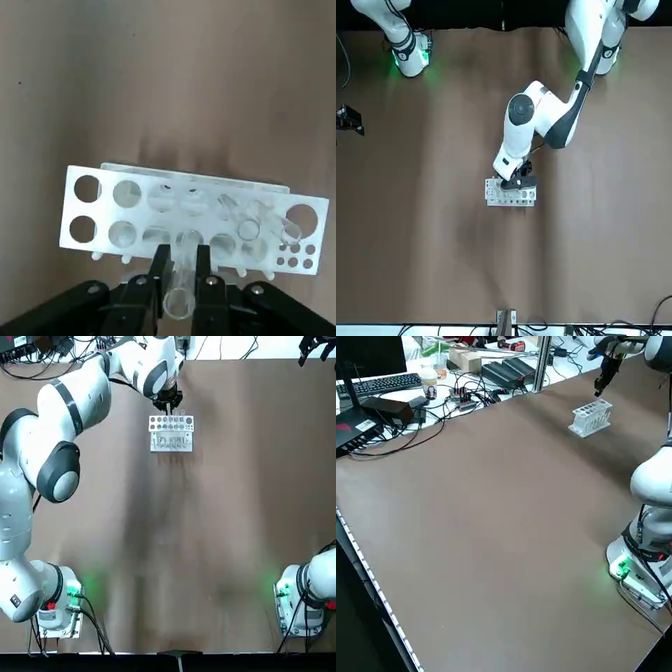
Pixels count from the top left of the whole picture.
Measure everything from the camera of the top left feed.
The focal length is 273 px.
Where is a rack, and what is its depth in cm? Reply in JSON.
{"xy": [123, 193], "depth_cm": 22.8}
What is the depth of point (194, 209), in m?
0.231
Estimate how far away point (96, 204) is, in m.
0.224
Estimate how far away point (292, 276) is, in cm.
33.9
